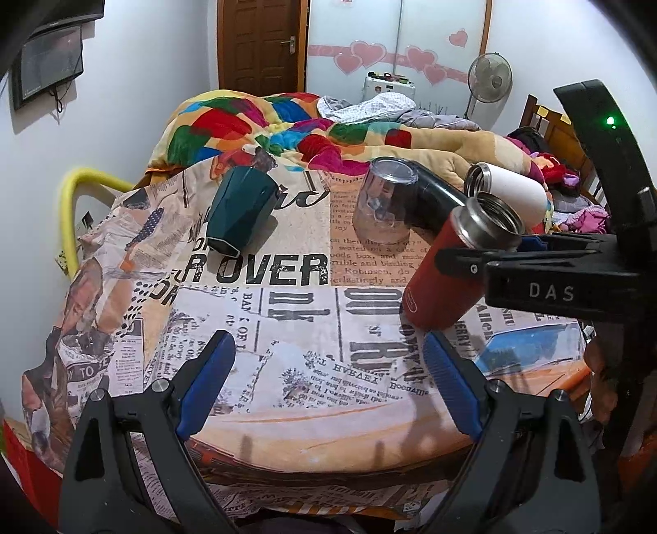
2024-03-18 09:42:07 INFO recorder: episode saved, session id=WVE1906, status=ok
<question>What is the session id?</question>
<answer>WVE1906</answer>
<question>Let me know whether the red flask at column 446, row 279 is farther from the camera than 4 inches. Yes or no?</question>
<answer>Yes.</answer>
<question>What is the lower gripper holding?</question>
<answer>Nothing</answer>
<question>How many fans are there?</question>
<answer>One</answer>
<question>Depth reading at the spot at column 386, row 385, in inches?</question>
<answer>7.5</answer>
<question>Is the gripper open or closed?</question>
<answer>The gripper is open.</answer>
<question>Find the distance between the red flask at column 446, row 279 and the spot at column 500, row 321. (in inches)</question>
<answer>5.5</answer>
<question>Give an estimate of the distance between the spot at column 386, row 385 and the spot at column 133, row 124. (in inches)</question>
<answer>71.1</answer>
